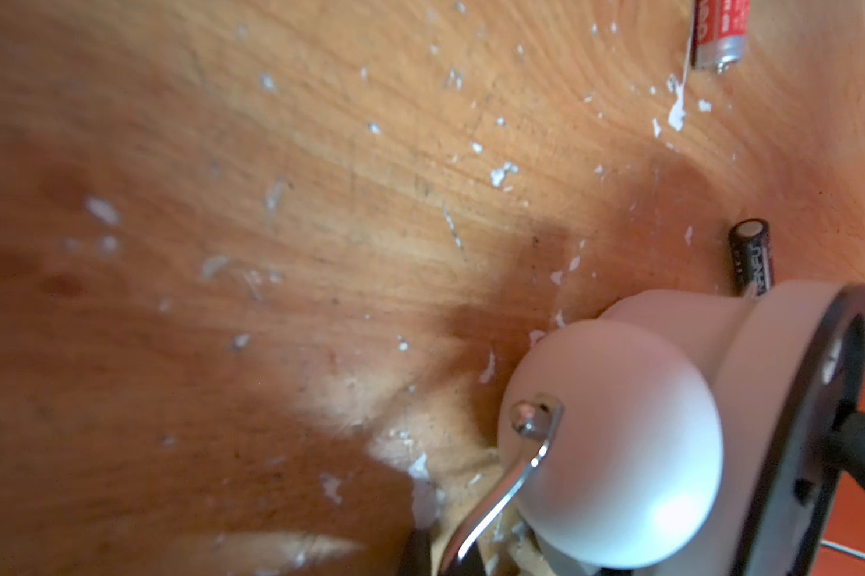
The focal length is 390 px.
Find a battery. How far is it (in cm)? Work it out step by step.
Location: (749, 237)
Edges: (747, 219), (752, 287)
Size in the image = sqrt((752 - 747)**2 + (287 - 219)**2) = 68 px
Actual size ~ 3.1 cm
Distance from the camera = focal length * actual size / size in the image = 390 * 3.1 / 68 = 17.8 cm
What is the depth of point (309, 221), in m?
0.066
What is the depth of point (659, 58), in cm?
11.9
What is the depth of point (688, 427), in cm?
7.5
